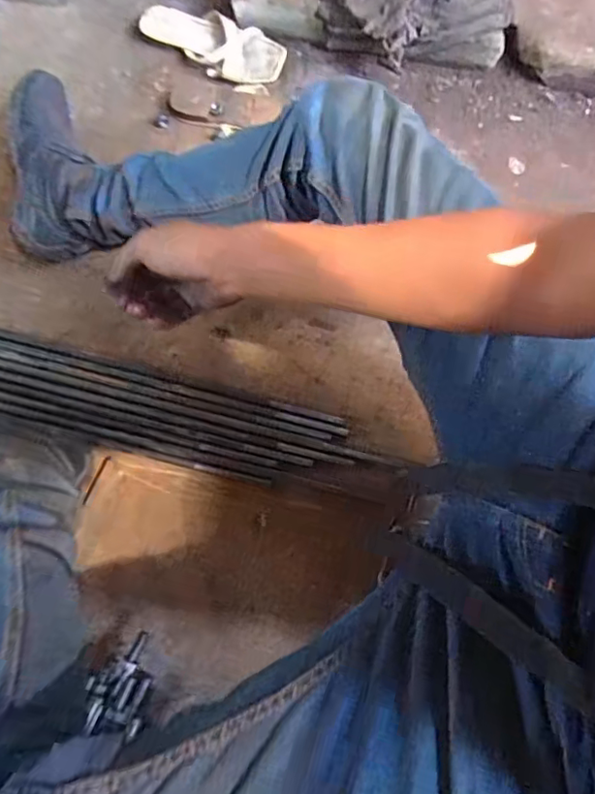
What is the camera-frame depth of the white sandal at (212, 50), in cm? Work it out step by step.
Edge pixels: (140, 15), (281, 72)
True size parallel to the image plane ≈ 24.1 cm
Apparent size = √((281 - 140)² + (72 - 15)²) = 152 px
Focal length ≈ 560 px
Depth = focal length · true size / apparent size = 560 · 24.1 / 152 = 88.8 cm
